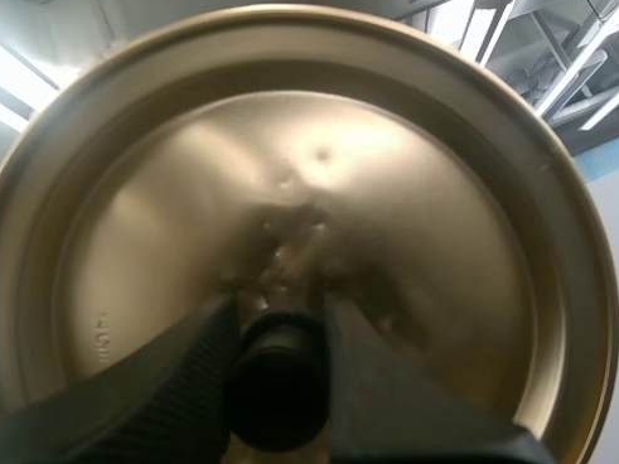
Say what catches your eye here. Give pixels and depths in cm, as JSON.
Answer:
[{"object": "golden lid", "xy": [431, 218], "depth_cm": 13.6}]

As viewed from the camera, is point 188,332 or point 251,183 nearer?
point 188,332

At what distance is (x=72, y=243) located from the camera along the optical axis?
0.145 meters

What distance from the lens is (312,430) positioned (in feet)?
0.377

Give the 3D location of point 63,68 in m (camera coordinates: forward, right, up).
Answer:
(2.325, -1.155, 0.771)

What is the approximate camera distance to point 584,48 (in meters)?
3.674

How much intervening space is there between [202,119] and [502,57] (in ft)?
16.188

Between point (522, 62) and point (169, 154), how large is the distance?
5.283 metres

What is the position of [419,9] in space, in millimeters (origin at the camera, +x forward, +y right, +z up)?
(2420, 561, 1144)

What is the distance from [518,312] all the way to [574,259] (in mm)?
22

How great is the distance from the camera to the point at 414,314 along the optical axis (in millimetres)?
140

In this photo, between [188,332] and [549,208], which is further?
[549,208]

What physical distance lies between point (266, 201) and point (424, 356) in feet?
0.206

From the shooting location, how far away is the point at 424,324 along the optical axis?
14.0 cm

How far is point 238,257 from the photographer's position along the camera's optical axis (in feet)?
0.461

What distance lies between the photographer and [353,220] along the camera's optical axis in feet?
0.451

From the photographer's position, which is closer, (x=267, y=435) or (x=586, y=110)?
(x=267, y=435)

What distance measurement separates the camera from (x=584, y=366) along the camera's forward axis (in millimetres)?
134
